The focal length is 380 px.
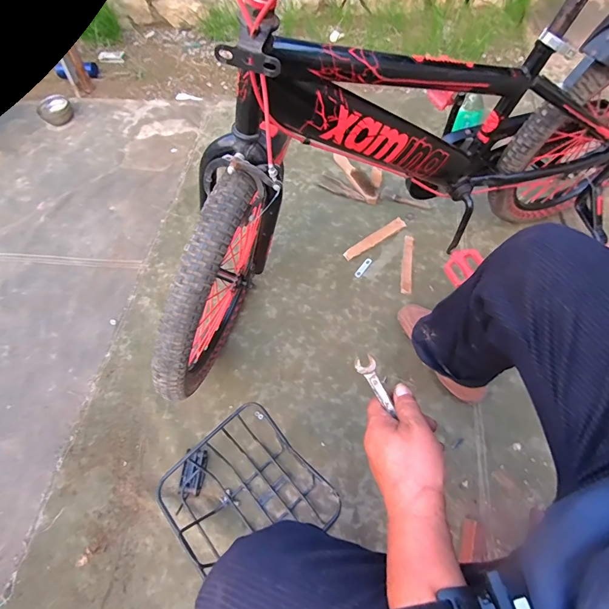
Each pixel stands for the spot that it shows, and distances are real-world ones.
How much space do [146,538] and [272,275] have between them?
649 millimetres

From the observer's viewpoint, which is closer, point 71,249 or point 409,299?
point 409,299

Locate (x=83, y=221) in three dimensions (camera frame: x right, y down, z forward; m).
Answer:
(-0.695, -0.262, 1.186)

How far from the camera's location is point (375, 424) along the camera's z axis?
376 millimetres

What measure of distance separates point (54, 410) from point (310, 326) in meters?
0.629

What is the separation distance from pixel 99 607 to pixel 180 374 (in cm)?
50.5

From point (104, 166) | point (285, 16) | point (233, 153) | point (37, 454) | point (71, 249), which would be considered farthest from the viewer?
point (285, 16)

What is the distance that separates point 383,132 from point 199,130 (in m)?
1.010

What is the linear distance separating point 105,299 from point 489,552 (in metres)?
1.058

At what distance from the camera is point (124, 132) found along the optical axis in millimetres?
1402

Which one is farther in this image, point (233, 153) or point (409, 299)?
point (409, 299)

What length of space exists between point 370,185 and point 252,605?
3.483ft

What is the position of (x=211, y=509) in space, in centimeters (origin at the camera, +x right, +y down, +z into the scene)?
(-18.4, 40.6, 74.9)

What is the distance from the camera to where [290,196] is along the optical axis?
1.171 meters

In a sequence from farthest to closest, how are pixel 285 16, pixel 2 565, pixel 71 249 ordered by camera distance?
pixel 285 16 → pixel 71 249 → pixel 2 565

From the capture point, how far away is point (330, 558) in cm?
33.3

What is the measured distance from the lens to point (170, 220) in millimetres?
1157

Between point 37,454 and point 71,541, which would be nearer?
point 71,541

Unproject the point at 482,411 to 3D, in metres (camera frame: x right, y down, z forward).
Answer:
(0.368, 0.222, 0.781)

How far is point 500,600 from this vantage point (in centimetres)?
28.4

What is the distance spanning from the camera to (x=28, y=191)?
1.262 meters

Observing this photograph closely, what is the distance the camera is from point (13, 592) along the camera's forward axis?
0.698 metres

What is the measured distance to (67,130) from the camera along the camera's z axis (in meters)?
1.411
